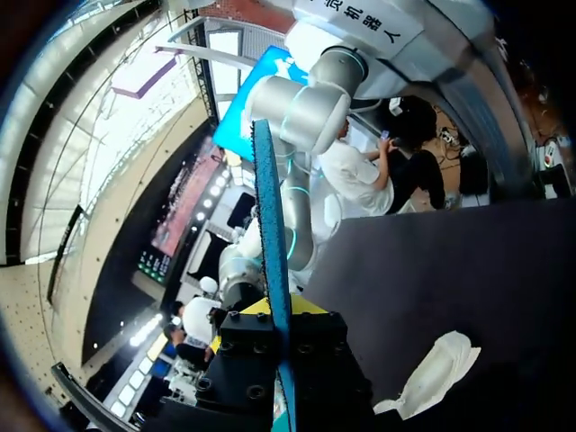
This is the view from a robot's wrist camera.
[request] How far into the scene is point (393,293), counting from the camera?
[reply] 45 centimetres.
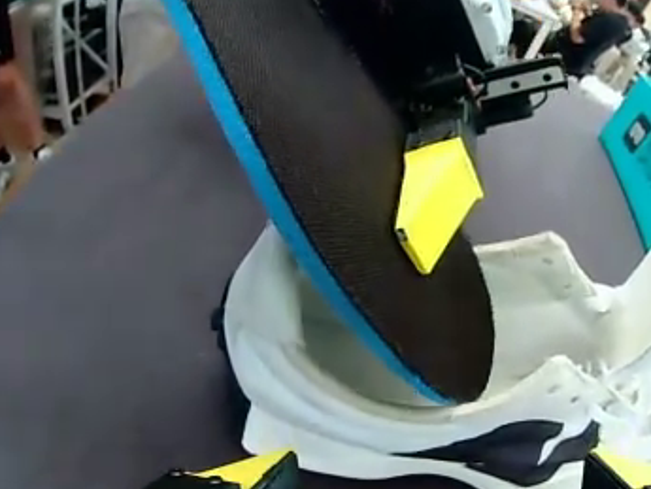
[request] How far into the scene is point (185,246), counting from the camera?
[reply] 27 centimetres.
